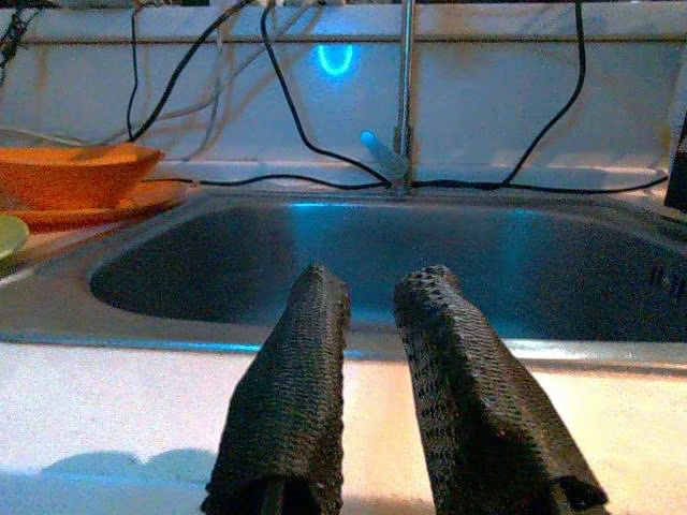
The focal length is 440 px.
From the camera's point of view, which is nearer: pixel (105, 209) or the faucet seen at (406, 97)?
pixel (105, 209)
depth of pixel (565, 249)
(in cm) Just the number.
48.1
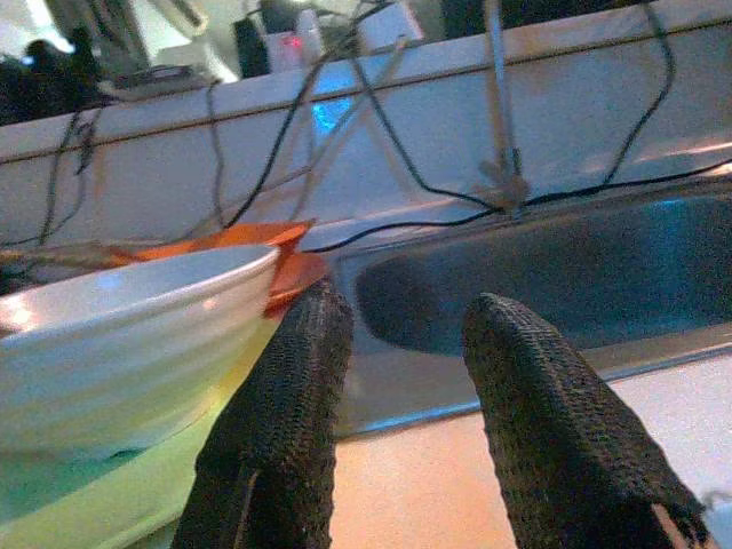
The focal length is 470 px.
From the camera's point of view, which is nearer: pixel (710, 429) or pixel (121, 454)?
pixel (710, 429)
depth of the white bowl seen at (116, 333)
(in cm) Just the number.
14.6
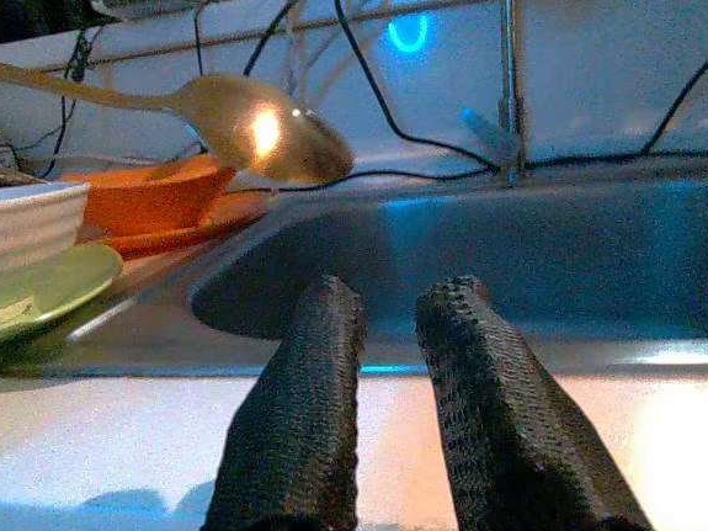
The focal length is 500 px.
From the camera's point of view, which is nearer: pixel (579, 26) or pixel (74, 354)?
pixel (74, 354)
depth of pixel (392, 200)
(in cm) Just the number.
52.9
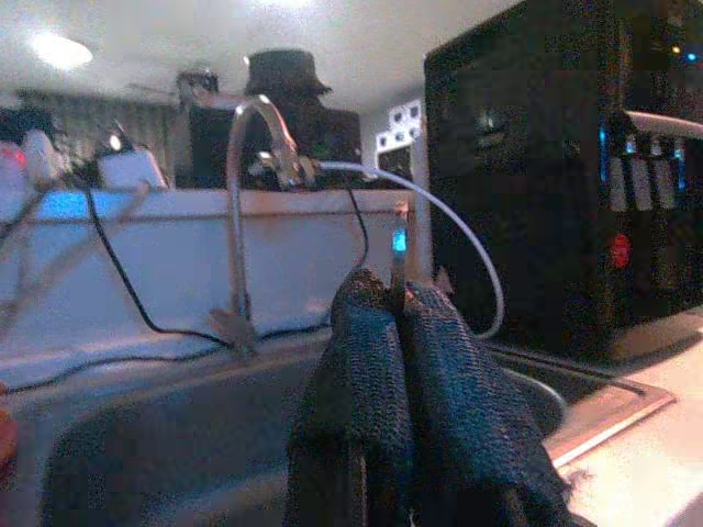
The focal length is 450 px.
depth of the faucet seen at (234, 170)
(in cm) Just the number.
58.1
